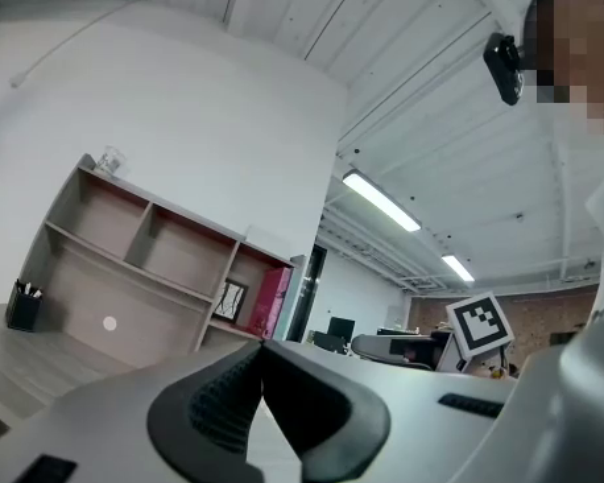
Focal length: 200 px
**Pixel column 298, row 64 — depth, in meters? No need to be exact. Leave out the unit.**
1.26

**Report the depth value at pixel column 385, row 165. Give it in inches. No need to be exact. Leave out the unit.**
88

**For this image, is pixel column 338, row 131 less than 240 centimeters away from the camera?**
yes

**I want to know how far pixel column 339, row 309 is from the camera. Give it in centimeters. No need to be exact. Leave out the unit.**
433

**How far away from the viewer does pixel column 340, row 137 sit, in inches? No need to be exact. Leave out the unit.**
80

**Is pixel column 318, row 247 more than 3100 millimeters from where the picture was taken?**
yes

